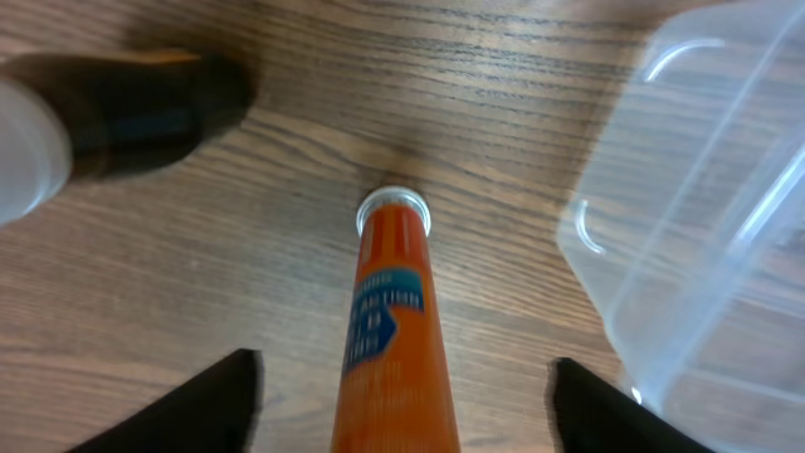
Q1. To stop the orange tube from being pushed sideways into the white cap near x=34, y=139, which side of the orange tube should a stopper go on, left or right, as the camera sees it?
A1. left

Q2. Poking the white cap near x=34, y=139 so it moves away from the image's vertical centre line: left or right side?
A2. right

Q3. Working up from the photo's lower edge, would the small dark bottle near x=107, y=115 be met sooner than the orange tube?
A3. no

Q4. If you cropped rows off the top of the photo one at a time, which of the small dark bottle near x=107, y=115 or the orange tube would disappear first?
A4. the small dark bottle

